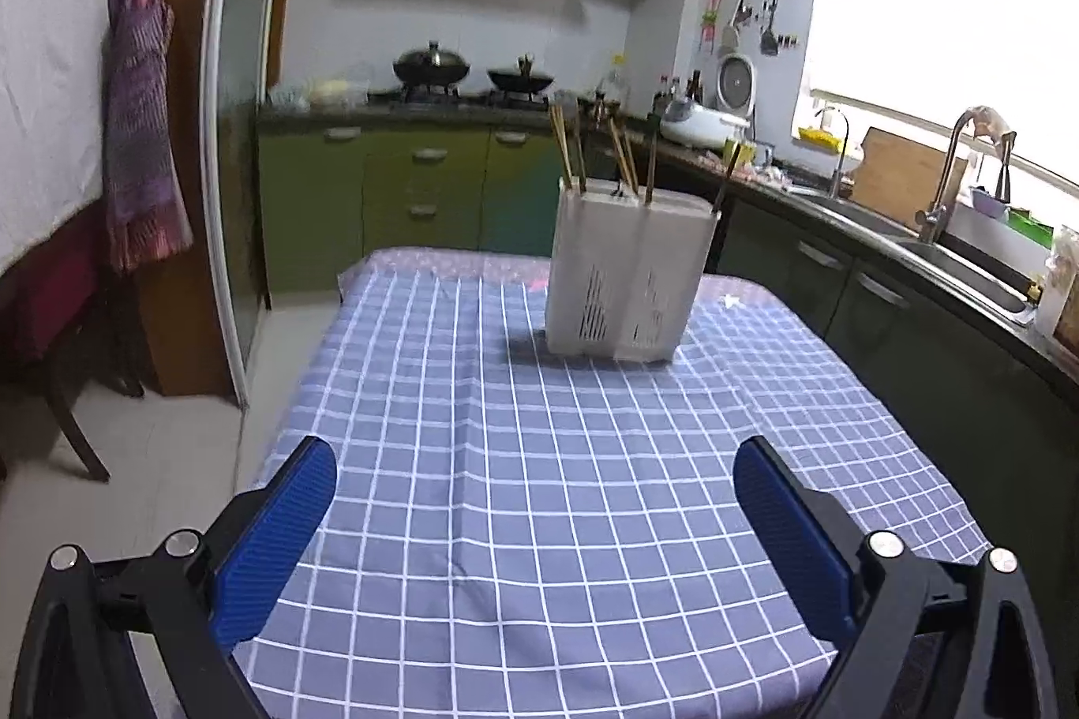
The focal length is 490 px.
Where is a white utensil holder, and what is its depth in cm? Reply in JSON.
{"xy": [627, 263], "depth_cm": 43.0}
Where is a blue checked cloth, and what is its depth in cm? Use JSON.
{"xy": [535, 569], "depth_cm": 25.8}
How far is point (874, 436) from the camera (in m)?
0.40
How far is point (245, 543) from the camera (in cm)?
6.9
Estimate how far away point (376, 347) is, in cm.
44.6
